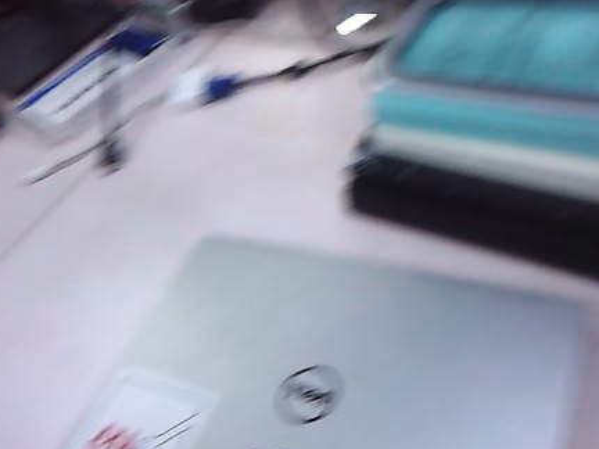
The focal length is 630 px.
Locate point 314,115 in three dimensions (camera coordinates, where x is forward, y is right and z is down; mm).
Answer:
(664, 15, -115)

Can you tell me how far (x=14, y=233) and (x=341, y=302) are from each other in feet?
1.281

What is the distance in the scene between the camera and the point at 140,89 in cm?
80.0

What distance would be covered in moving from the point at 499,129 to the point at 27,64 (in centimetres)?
71.8

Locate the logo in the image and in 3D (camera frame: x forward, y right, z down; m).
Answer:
[307, 394], at (0.432, 0.005, 0.116)

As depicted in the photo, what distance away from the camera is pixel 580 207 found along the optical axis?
0.433m

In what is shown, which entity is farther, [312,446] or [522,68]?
[522,68]

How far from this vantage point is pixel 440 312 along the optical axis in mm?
445

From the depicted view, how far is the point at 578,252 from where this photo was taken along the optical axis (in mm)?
437

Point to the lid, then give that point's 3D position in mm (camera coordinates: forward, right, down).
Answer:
(406, 373), at (422, 72, 100)

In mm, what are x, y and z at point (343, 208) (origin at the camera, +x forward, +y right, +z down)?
(564, 39, -14)

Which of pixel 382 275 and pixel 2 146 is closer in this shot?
pixel 382 275

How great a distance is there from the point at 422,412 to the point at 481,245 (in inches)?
5.89

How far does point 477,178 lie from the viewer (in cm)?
47.7

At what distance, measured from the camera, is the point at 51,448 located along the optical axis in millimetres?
488

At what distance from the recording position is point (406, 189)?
506 millimetres

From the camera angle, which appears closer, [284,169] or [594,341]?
[594,341]

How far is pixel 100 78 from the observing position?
798mm

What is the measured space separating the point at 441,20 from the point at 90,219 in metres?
0.395
